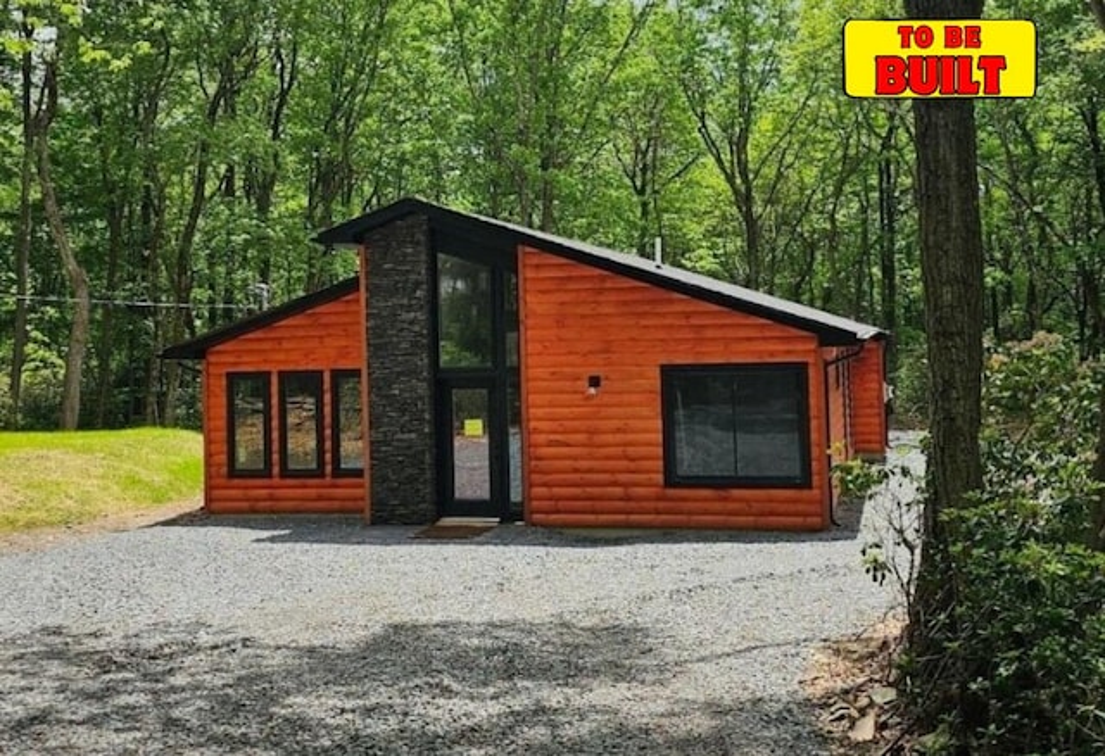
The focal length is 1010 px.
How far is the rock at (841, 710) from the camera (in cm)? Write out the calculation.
Endpoints: (824, 711), (864, 711)
True span ≈ 19.5 cm
Span in the image = 864 − 824 = 40 px
Depth = focal length × true span / span in the image = 1010 × 19.5 / 40 = 492.4 cm
